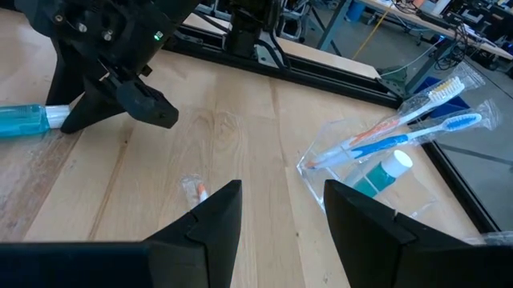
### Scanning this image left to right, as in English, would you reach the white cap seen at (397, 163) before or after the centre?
after

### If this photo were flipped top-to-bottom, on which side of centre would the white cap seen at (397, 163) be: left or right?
right

